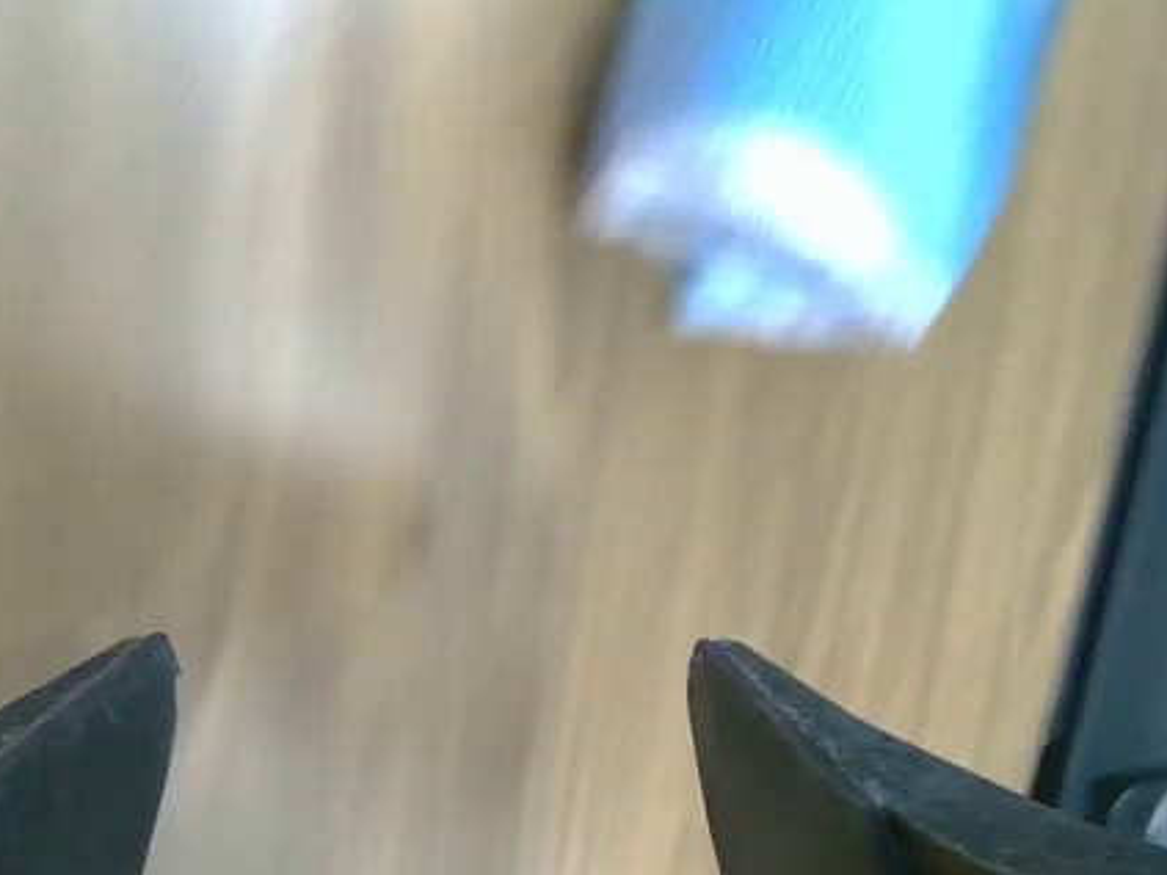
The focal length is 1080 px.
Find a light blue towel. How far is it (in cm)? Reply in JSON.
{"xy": [831, 53], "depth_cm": 14.6}
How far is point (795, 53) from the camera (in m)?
0.147
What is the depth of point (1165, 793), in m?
0.337
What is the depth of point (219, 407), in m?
0.165
